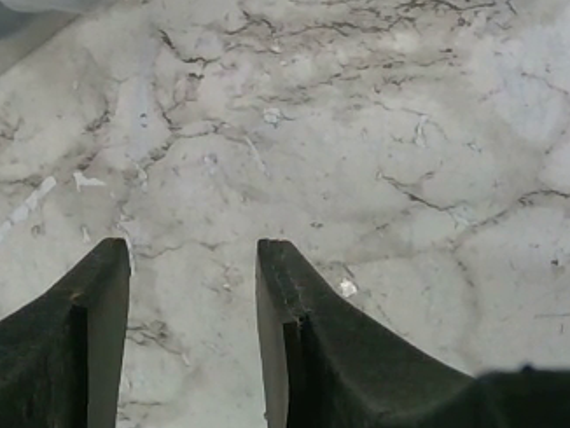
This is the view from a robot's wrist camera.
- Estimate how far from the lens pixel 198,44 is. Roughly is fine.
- about 28 cm
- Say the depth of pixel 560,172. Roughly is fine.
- about 24 cm
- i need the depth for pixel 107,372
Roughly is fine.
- about 12 cm
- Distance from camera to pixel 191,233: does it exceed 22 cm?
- yep
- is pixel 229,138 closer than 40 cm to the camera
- yep
